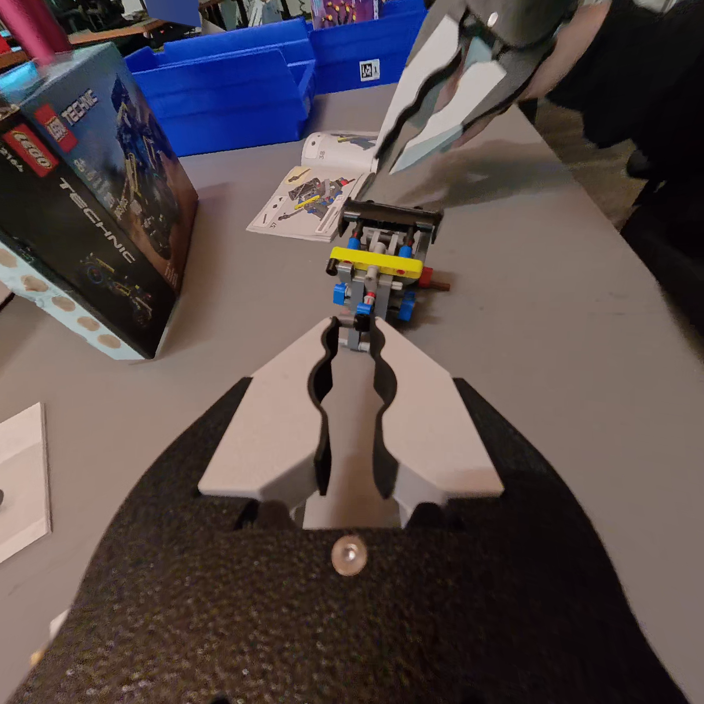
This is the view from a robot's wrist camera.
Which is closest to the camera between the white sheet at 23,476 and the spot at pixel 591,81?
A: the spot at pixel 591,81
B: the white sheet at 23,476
B: the white sheet at 23,476
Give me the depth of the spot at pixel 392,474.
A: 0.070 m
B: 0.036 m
A: 0.070 m
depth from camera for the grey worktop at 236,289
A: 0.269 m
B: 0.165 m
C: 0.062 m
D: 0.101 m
A: 0.269 m
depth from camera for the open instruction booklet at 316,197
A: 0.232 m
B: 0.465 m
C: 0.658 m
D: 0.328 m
D: 0.328 m
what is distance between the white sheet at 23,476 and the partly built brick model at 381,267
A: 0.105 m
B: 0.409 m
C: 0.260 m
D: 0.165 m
C: 0.260 m
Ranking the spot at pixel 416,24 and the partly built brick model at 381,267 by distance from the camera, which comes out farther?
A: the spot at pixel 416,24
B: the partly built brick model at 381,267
A: the spot at pixel 416,24
